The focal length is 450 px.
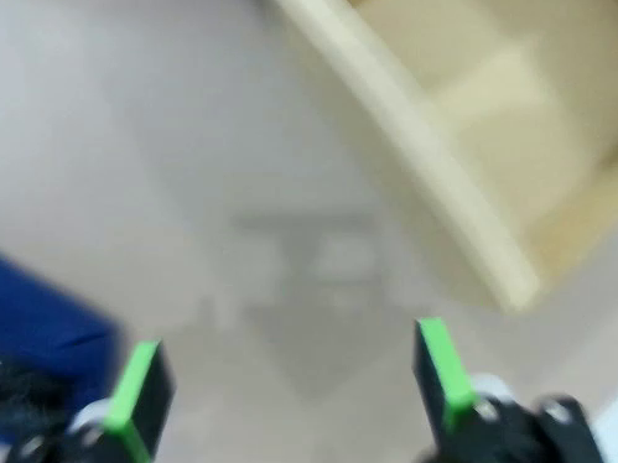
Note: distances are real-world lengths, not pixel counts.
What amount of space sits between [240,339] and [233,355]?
1.1 cm

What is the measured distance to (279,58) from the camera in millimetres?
260

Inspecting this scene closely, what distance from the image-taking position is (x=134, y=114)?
10.17 inches

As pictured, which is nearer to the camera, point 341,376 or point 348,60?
point 348,60

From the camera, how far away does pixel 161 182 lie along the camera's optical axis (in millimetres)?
255

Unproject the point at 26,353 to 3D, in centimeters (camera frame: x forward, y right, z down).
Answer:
(18.0, -13.4, 6.0)

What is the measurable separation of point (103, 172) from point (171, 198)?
0.049 metres

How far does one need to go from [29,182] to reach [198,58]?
5.47 inches

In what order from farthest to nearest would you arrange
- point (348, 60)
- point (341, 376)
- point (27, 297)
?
point (341, 376) → point (27, 297) → point (348, 60)

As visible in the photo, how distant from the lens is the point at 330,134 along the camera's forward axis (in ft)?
0.844

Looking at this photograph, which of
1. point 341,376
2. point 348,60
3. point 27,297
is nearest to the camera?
point 348,60

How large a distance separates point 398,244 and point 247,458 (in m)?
0.156

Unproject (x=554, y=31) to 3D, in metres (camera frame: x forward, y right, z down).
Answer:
(0.261, 0.174, -0.137)

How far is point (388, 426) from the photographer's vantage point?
0.248 meters

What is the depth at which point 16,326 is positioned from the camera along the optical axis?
7.47 inches

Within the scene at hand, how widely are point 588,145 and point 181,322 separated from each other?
0.927ft

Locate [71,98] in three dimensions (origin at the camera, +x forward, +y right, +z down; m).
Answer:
(0.259, -0.157, -0.087)

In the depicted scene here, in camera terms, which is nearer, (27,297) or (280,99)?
(27,297)

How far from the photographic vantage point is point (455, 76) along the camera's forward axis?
0.259 meters

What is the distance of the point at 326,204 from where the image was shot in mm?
255

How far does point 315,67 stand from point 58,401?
0.677ft

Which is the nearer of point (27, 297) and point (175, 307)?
point (27, 297)

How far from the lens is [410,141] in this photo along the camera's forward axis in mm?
172
